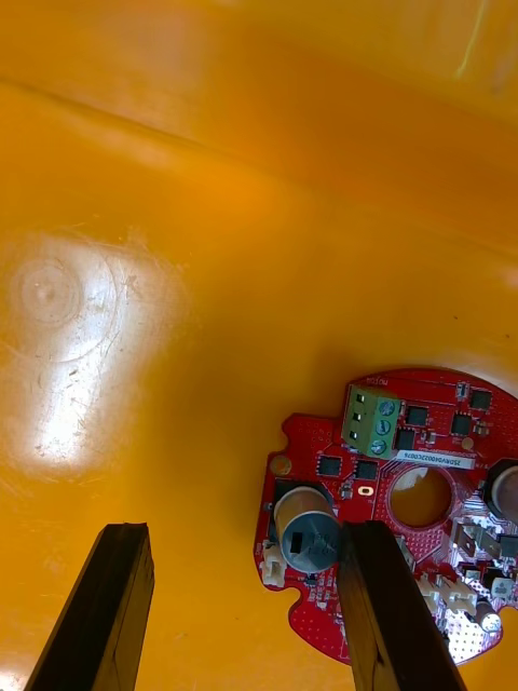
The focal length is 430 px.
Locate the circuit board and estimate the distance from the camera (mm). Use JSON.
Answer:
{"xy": [410, 507], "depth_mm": 122}

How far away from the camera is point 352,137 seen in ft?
0.341

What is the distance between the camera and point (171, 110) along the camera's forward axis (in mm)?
102

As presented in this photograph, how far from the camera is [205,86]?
0.101 meters

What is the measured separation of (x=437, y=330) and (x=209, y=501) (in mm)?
82

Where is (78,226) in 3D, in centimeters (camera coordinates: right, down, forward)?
(-4.3, -2.7, 10.6)

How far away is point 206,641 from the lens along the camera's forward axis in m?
0.138

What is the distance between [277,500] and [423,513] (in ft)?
0.144

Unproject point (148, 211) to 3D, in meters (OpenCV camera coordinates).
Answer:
(-0.025, -0.031, 0.106)

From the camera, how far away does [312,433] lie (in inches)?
4.62

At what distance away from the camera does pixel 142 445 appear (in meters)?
0.121

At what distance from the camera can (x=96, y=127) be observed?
101 millimetres

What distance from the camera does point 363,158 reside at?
0.344 feet

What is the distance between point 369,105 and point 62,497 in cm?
13.6

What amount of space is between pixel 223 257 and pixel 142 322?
2.7cm
